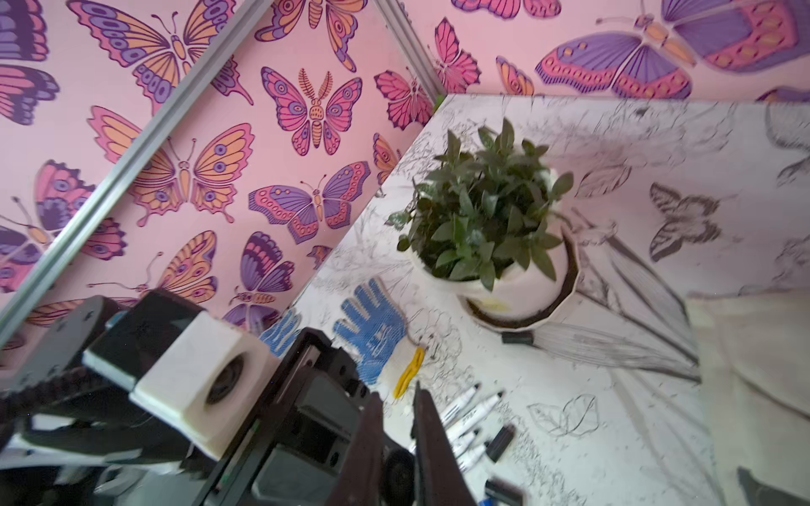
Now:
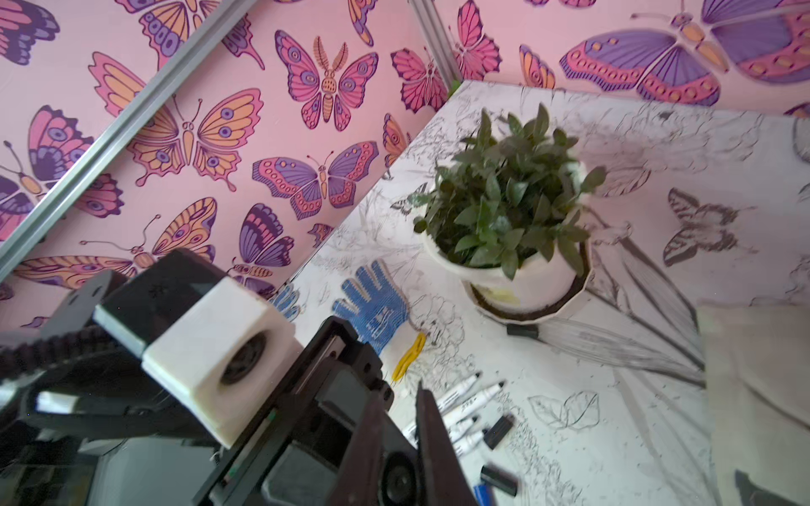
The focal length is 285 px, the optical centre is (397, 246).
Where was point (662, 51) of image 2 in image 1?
[630, 51]
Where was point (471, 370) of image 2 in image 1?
[470, 381]
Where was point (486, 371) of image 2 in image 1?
[485, 382]
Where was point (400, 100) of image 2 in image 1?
[387, 120]
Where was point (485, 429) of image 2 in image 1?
[487, 442]
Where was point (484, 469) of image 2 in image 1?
[488, 484]
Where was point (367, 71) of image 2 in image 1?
[352, 95]
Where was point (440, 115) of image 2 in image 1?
[427, 130]
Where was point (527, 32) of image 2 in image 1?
[501, 44]
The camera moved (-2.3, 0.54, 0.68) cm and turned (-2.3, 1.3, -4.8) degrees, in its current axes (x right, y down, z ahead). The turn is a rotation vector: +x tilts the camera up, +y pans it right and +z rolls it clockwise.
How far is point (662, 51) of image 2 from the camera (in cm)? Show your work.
In image 1: (630, 51)
Lens distortion: small, but non-square pixels can throw off triangulation
Depth ≈ 36.9 cm
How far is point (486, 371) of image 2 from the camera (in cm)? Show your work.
In image 1: (485, 382)
Lens distortion: small, but non-square pixels can throw off triangulation
Depth ≈ 35.2 cm
